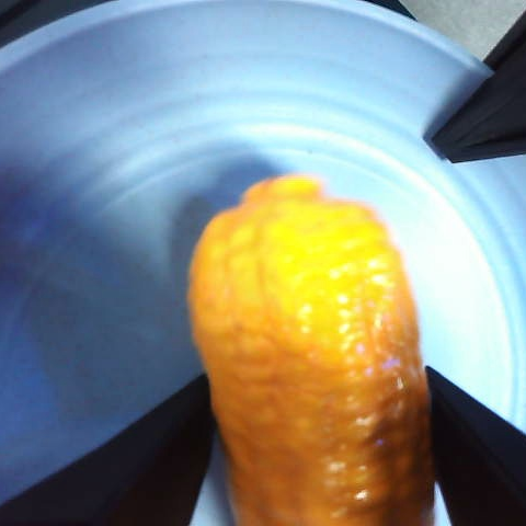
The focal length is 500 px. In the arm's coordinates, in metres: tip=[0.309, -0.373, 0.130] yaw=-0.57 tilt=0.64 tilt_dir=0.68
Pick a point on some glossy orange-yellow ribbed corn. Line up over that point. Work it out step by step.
Glossy orange-yellow ribbed corn: pixel (301, 301)
Where the gripper would land: (324, 383)
Gap right in the picture: about -0.011 m
Gap up in the picture: about 0.015 m
Picture right, in the arm's axes = (cos(yaw), sin(yaw)) = (cos(-0.57), sin(-0.57)) = (0.842, -0.540)
Picture up, in the arm's axes = (-sin(yaw), cos(yaw)) = (0.540, 0.842)
Move = gap right * picture right + gap up * picture up = -0.011 * (0.842, -0.540) + 0.015 * (0.540, 0.842) = (-0.001, 0.019) m
New position = tip + move = (0.309, -0.373) + (-0.001, 0.019) = (0.308, -0.354) m
Length of the move = sqrt((-0.001)^2 + 0.019^2) = 0.019 m
Lined up before moving (within 0.02 m)? 0.019 < 0.02, so yes
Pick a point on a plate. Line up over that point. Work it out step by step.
Plate: pixel (123, 123)
Where the gripper would land: (324, 383)
Gap right in the picture: about -0.053 m
Gap up in the picture: about 0.067 m
Picture right, in the arm's axes = (cos(yaw), sin(yaw)) = (cos(-0.57), sin(-0.57)) = (0.842, -0.540)
Picture up, in the arm's axes = (-sin(yaw), cos(yaw)) = (0.540, 0.842)
Move = gap right * picture right + gap up * picture up = -0.053 * (0.842, -0.540) + 0.067 * (0.540, 0.842) = (-0.008, 0.085) m
New position = tip + move = (0.309, -0.373) + (-0.008, 0.085) = (0.301, -0.288) m
Length of the move = sqrt((-0.008)^2 + 0.085^2) = 0.085 m
Lined up before moving (within 0.02 m)? 0.085 >= 0.02, so no
